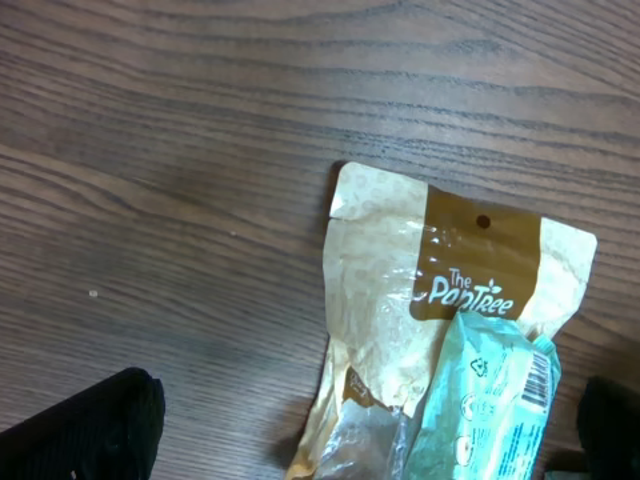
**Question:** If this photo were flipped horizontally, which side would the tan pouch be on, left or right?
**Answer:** left

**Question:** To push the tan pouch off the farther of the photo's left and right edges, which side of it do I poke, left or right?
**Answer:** right

